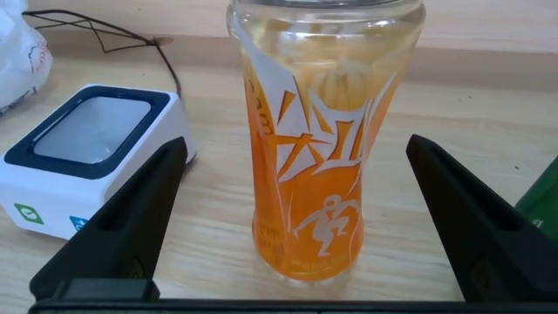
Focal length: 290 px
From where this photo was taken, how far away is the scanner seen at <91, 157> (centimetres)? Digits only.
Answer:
19.4
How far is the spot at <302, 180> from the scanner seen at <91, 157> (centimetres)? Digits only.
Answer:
15.8
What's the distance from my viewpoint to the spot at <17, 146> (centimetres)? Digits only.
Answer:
20.4
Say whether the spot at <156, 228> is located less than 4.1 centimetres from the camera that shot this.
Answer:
no
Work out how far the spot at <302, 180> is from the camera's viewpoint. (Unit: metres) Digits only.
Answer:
0.113
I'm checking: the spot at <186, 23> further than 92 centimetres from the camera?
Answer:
no
